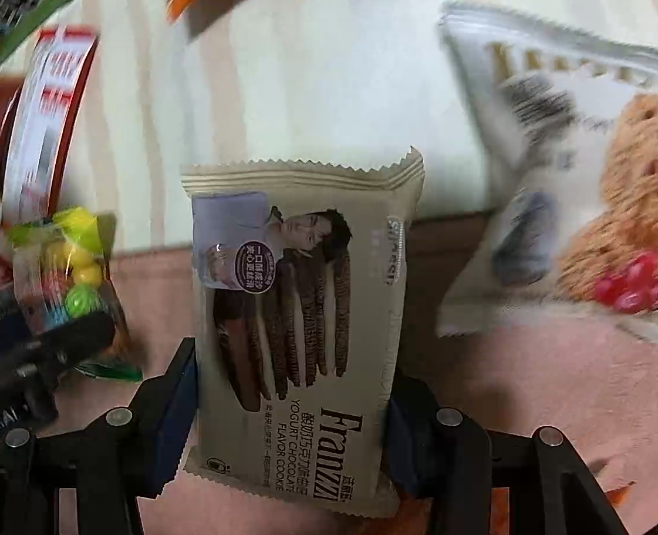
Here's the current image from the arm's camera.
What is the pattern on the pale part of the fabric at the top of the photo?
The pale fabric has soft beige stripes running across it.

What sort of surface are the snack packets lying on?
They are lying on fabric that is pale and striped in one part and pinkish in another.

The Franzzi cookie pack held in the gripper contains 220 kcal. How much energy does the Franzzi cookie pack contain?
220 kcal

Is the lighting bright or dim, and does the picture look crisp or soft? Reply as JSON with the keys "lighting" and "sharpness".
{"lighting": "dim", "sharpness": "soft"}

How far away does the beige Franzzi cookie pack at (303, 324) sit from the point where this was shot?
Estimated at 0.084 m.

